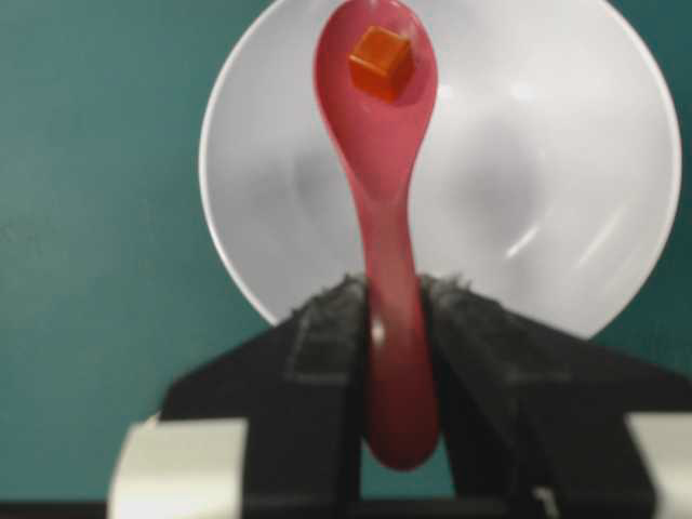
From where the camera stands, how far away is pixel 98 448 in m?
0.278

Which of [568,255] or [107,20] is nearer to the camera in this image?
[568,255]

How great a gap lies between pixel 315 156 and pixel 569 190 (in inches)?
3.82

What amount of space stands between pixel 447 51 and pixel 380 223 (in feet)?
0.476

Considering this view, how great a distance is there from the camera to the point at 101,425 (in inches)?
11.02

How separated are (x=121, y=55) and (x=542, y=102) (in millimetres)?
190

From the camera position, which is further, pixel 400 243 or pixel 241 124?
pixel 241 124

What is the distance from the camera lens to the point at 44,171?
1.024 ft

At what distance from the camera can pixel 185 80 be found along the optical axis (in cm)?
31.7

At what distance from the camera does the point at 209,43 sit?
1.053 ft

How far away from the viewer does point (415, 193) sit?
0.920ft

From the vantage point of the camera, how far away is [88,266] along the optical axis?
0.979 feet

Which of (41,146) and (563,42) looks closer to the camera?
(563,42)

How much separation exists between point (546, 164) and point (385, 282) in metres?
0.143

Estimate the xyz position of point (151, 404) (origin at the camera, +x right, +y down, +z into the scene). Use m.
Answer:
(-0.076, 0.054, 0.281)

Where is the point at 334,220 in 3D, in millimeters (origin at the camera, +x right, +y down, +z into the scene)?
(-3, -19, 274)

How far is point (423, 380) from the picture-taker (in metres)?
0.141

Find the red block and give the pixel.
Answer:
[380,60]

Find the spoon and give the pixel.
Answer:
(381, 184)
